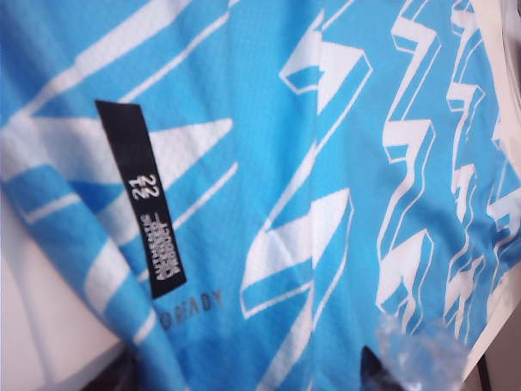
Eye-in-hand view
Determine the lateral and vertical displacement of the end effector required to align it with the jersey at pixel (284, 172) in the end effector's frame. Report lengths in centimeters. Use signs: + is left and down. (-1, -3)
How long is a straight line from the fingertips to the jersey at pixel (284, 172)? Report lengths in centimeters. 6
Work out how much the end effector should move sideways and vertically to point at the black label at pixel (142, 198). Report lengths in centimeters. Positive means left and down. (+2, -4)
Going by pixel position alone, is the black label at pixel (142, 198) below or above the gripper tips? above
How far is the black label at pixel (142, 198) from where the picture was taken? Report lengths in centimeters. 9
